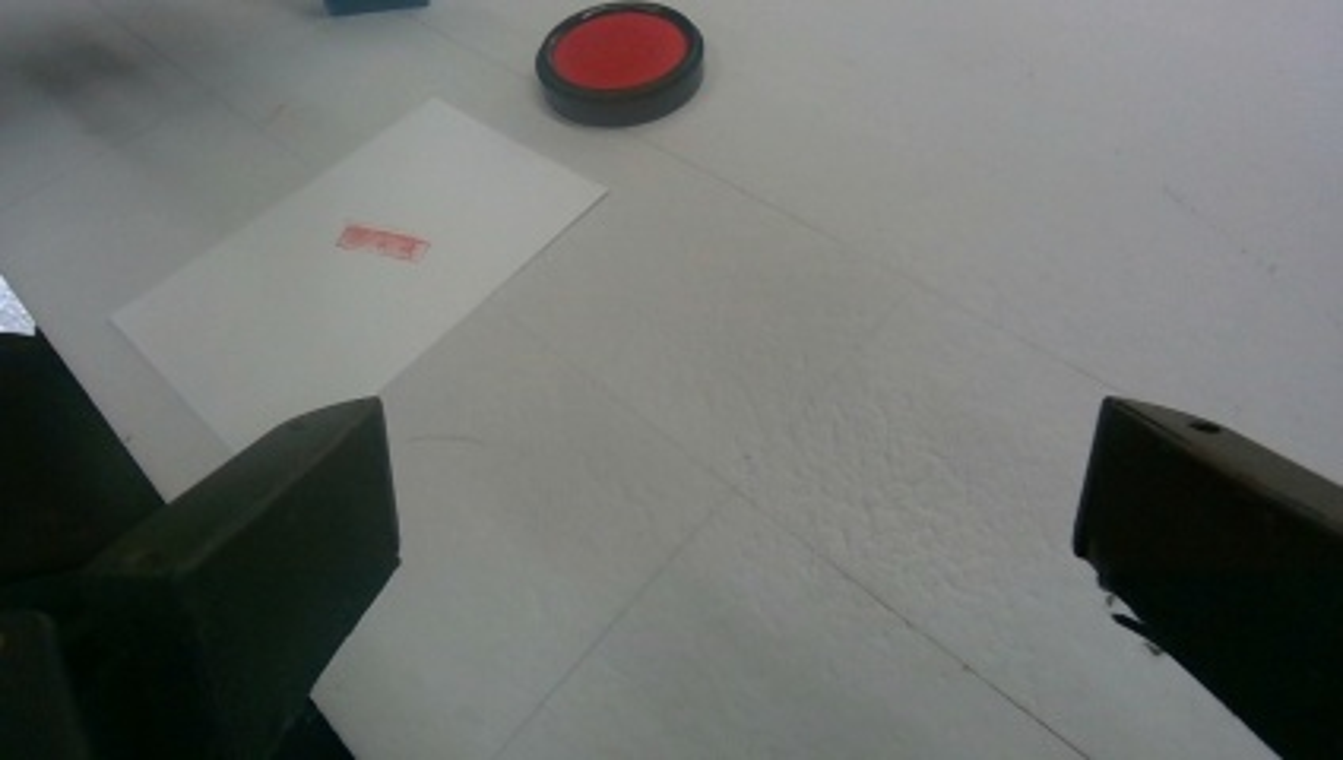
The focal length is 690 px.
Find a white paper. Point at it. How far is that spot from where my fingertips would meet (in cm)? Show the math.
Where the fingertips would meet: at (724, 419), depth ≈ 11.2 cm
White paper: at (292, 321), depth ≈ 23.1 cm
Forward = object depth − fingertip depth = 23.1 − 11.2 = 11.9 cm
Right of the fingertips ≈ -13.6 cm
Down from the fingertips ≈ -2.6 cm
Distance = √(forward² + right² + down²) = √(11.9² + (-13.6)² + (-2.6)²) = 18.3 cm
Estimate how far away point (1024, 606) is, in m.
0.163
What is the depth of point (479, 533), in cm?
18.5
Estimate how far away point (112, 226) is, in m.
0.265
